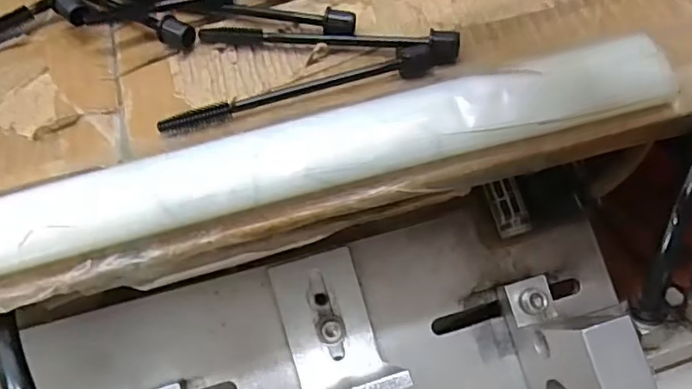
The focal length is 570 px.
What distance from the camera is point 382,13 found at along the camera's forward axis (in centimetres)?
23.0

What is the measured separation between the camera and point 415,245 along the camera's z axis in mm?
270

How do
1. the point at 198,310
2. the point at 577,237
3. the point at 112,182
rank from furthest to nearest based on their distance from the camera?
the point at 577,237 → the point at 198,310 → the point at 112,182

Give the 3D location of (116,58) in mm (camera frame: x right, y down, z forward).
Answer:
(-90, -53, 223)

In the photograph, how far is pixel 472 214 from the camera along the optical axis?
0.274 meters

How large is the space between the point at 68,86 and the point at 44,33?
3.1cm

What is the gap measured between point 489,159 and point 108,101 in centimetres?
14.1

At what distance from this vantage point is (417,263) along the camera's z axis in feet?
0.882

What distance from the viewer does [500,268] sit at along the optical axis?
0.273 meters

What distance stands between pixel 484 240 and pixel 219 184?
144mm

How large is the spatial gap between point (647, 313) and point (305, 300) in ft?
0.447

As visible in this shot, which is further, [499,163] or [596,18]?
[596,18]

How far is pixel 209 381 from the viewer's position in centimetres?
24.8

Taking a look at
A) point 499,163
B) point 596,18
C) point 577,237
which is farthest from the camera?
point 577,237

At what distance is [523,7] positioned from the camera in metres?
0.229

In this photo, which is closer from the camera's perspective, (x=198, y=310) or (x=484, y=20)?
(x=484, y=20)

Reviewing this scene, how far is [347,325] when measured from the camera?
254 millimetres

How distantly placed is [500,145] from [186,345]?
15.7 centimetres

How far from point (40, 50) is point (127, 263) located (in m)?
0.102

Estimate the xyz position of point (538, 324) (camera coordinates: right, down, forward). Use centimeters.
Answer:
(8.7, 5.8, 25.7)

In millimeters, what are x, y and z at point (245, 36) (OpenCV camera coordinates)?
(-40, -63, 226)

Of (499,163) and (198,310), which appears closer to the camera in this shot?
(499,163)

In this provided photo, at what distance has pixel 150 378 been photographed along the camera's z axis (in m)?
0.245
